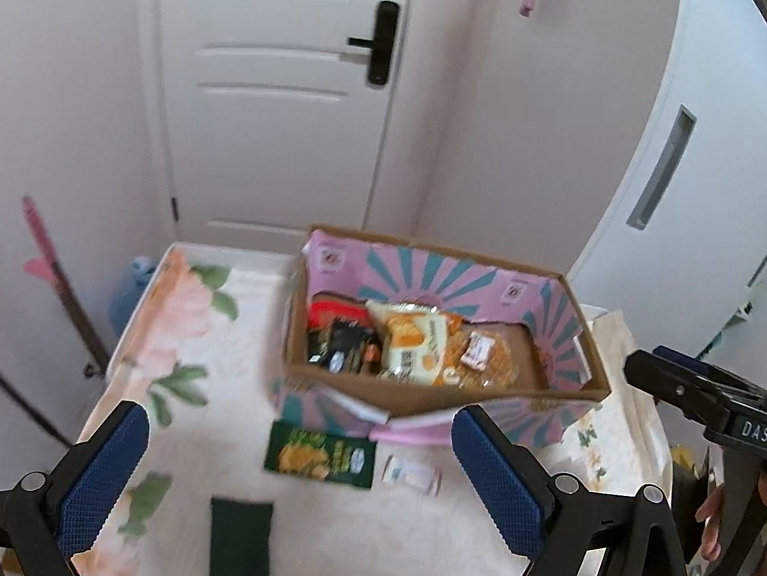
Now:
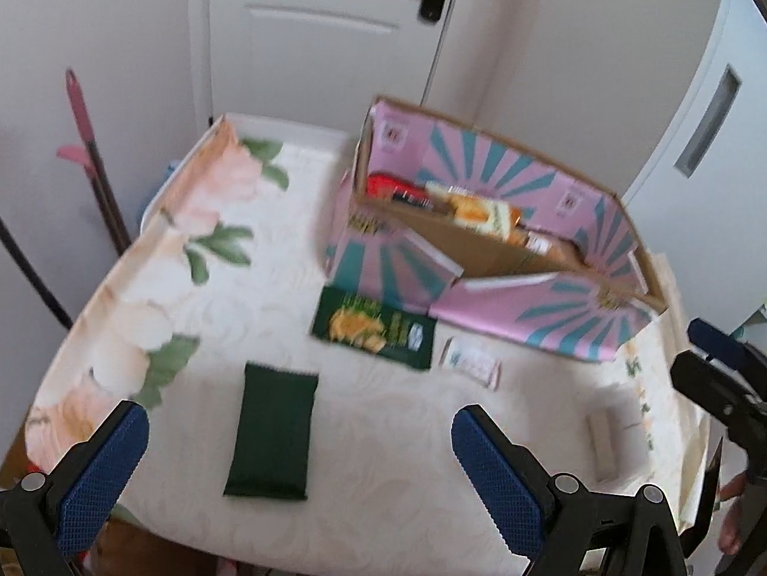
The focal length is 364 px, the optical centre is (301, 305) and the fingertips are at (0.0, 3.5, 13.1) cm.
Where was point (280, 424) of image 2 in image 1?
[245, 545]
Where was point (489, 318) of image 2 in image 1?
[427, 434]
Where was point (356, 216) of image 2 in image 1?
[288, 379]
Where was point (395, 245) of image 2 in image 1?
[327, 398]
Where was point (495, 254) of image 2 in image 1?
[420, 395]
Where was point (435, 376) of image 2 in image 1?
[377, 492]
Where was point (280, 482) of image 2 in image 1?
out of view
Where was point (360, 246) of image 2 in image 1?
[297, 398]
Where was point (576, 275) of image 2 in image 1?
[504, 398]
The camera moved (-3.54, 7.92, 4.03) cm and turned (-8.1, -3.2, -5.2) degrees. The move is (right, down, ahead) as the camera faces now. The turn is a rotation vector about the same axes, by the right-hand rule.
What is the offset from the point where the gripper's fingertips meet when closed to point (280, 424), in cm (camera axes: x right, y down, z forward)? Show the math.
Match in image 1: (245, 545)
Lens distortion: too large to triangulate
Estimated depth ≈ 24.7 cm
Right of the camera ≈ -1.5 cm
Down from the camera ≈ 8.4 cm
Offset = (right, down, depth) - fingertips = (-1.5, 8.4, 24.7) - (0.0, 3.5, 13.1) = (-1.5, 4.9, 11.6) cm
Would closing now pinch that exact spot? no
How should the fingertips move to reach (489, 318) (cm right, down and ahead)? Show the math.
Match in image 1: (427, 434)
Lens distortion: too large to triangulate
Estimated depth ≈ 29.1 cm
Right of the camera ≈ 16.7 cm
Down from the camera ≈ 1.1 cm
Offset = (right, down, depth) - fingertips = (16.7, 1.1, 29.1) - (0.0, 3.5, 13.1) = (16.7, -2.4, 16.0) cm
Would closing now pinch that exact spot? no
